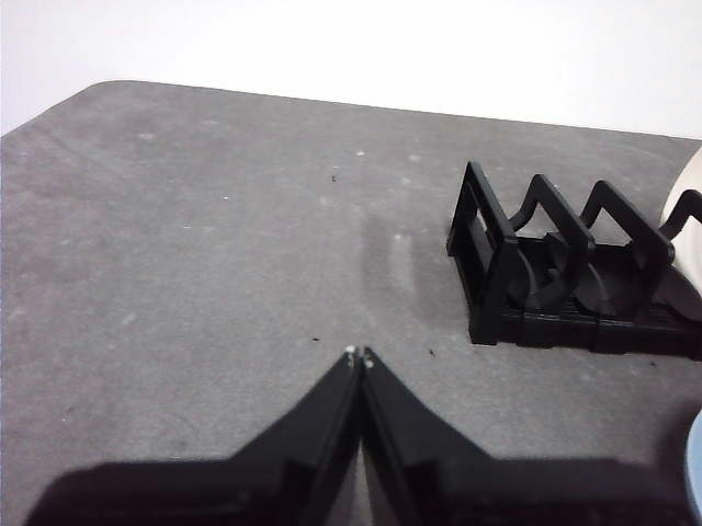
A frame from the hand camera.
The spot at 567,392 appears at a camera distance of 11.5 in.
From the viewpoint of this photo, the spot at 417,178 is 20.8 in away.
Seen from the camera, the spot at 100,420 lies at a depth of 9.4 in.
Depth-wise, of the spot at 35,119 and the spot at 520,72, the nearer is the spot at 35,119.
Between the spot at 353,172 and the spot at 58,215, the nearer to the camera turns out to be the spot at 58,215.
